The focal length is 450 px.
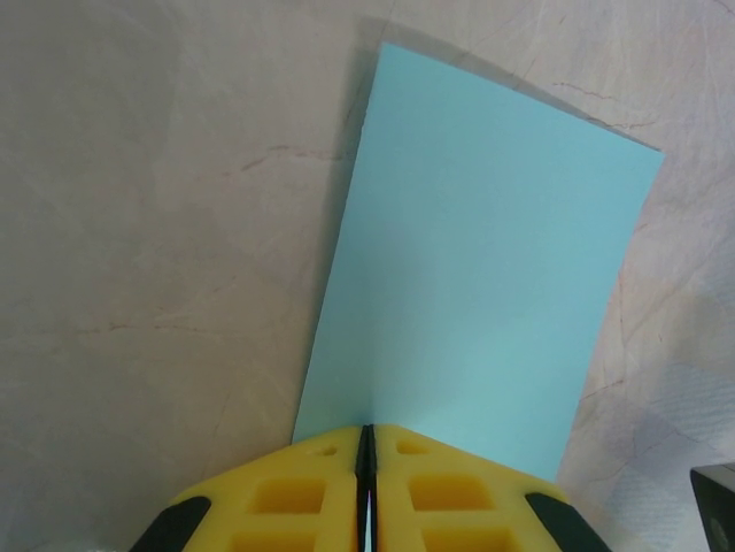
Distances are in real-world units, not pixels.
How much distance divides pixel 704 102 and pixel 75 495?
16.7 cm

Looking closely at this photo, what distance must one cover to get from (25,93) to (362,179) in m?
0.044

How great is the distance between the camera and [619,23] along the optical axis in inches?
3.67

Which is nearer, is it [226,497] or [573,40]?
[226,497]

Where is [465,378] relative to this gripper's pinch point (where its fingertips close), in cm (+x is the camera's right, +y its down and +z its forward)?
(2.4, -1.2, 1.2)

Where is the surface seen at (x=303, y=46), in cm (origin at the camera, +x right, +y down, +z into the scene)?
(-0.8, -3.1, 6.1)

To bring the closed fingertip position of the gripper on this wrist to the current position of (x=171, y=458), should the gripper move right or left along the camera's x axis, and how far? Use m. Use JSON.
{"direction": "left", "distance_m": 0.031}

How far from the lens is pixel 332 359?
0.082 metres

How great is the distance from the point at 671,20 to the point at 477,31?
0.201ft

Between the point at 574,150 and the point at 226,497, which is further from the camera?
the point at 574,150

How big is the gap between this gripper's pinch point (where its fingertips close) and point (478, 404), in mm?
33

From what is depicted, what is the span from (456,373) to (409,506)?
4.4cm

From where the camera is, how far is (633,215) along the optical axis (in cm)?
11.9

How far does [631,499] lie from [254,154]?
231mm

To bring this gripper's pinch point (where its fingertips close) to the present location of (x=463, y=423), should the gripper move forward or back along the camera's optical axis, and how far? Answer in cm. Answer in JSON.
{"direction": "forward", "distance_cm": 1.7}

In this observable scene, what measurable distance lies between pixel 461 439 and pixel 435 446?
3.7 centimetres

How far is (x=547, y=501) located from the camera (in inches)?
2.44

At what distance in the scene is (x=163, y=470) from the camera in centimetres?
7.1

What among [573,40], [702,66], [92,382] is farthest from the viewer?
[702,66]

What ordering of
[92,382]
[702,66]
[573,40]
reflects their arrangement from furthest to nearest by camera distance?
[702,66]
[573,40]
[92,382]

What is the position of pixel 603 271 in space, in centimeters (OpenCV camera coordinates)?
(6.5, -0.1, 12.0)

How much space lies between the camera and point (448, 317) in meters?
0.095

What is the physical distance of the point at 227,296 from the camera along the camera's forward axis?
0.067m

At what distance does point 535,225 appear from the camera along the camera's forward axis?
9.9 cm

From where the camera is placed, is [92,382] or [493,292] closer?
[92,382]

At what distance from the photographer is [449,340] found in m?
0.098

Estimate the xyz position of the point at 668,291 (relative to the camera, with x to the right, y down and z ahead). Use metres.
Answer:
(0.104, 0.005, 0.151)
